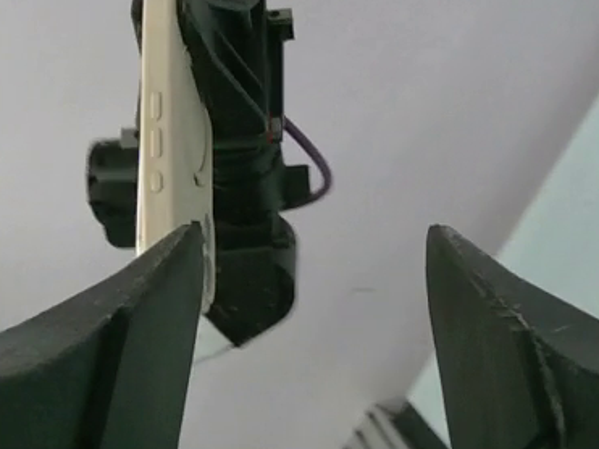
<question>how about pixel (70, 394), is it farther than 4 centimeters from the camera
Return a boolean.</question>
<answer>True</answer>
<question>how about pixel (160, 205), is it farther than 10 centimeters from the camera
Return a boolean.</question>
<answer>True</answer>
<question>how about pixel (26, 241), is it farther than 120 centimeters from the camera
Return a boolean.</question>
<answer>False</answer>
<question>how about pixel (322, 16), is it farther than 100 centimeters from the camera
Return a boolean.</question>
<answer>False</answer>
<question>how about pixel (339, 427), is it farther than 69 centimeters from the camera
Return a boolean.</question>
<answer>True</answer>
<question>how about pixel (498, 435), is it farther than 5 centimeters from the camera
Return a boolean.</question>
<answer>True</answer>
